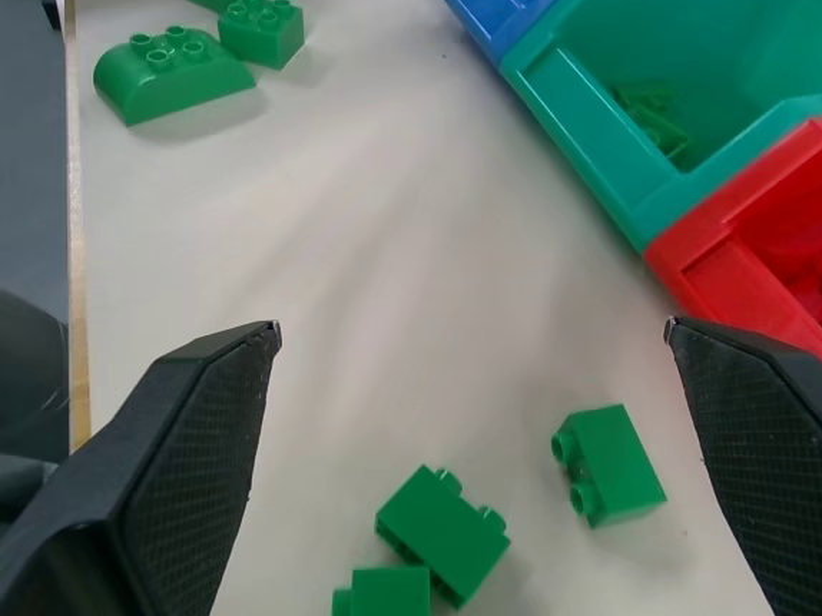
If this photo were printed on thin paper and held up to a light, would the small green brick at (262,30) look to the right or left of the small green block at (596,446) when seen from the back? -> right
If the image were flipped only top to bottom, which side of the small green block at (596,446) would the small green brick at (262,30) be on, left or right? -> left
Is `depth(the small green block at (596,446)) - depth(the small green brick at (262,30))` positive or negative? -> negative
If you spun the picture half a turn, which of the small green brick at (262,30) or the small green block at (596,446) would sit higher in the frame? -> the small green block
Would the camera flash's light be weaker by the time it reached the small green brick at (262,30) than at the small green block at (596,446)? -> yes
